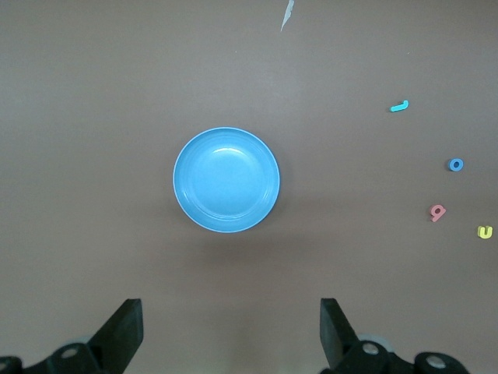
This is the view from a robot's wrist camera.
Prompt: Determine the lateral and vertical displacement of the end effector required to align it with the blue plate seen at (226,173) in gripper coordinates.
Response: You'd move 1.5 in to the left and 2.3 in up.

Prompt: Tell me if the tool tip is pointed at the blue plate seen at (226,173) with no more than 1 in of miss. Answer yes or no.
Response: No

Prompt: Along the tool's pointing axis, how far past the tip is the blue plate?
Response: The blue plate is 16.4 in ahead.

